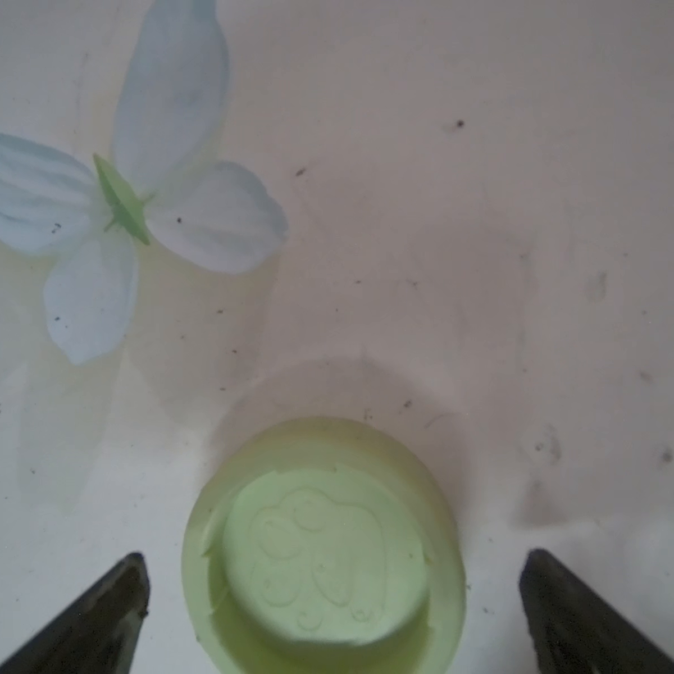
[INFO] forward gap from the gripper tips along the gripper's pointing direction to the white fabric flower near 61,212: 6.7 centimetres
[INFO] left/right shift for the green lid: left by 0.4 centimetres
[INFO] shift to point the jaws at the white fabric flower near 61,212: left by 9.1 centimetres, then up by 7.1 centimetres
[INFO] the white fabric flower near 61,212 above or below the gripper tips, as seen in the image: above
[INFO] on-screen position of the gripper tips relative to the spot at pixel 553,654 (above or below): above
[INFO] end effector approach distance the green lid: 1.5 centimetres
